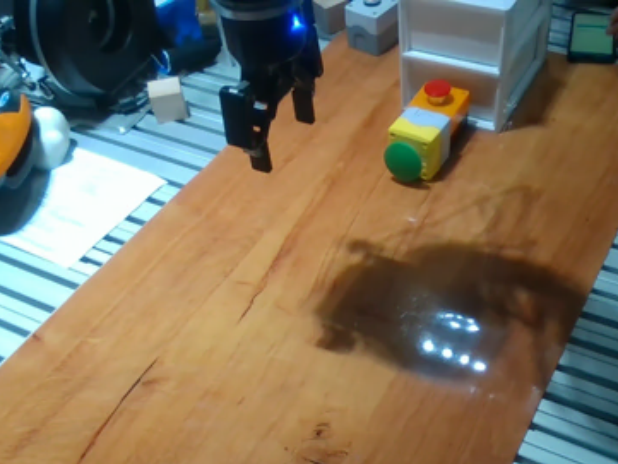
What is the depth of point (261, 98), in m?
0.756
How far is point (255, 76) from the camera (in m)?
0.737
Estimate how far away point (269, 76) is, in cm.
75.1
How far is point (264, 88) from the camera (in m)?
0.750
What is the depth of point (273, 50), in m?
0.717
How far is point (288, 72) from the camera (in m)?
0.776
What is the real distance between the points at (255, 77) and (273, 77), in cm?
2.4
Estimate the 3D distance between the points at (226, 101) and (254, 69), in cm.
3.9
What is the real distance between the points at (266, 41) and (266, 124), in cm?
8.6
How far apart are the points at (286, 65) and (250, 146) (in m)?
0.090
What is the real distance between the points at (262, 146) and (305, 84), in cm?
8.2
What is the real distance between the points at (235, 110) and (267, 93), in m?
0.043
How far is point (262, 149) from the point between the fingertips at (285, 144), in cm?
5.7
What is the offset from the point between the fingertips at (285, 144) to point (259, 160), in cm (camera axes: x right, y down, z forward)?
-1.9, 2.6, -4.9
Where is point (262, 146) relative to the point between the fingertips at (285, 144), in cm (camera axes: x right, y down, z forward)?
-1.5, 1.3, -5.7
